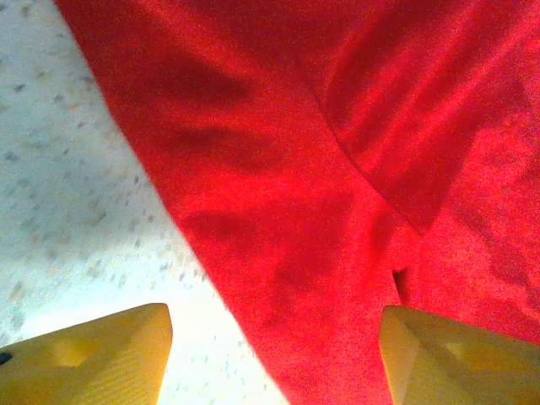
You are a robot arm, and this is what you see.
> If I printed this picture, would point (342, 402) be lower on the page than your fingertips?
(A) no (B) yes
(B) yes
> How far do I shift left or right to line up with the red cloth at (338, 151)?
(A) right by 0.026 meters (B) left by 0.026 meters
(A) right by 0.026 meters
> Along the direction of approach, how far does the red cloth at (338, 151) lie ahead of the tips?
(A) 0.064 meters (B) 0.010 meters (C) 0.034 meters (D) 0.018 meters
(A) 0.064 meters
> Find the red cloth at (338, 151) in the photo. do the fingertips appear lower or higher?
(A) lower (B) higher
(A) lower
